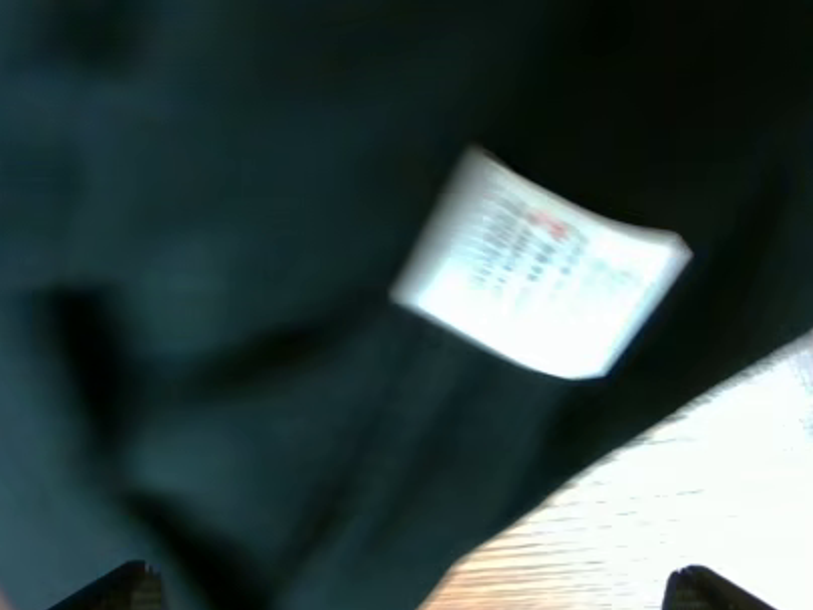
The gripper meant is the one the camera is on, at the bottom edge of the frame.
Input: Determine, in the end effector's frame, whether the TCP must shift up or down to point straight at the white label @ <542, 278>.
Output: Up.
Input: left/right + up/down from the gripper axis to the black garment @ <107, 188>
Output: Left 8.2 cm, up 4.1 cm.
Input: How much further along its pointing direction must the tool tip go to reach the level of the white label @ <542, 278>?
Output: Approximately 7.5 cm.
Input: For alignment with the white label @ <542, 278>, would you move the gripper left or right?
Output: Right.
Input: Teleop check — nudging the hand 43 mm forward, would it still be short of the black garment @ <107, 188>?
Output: Yes.
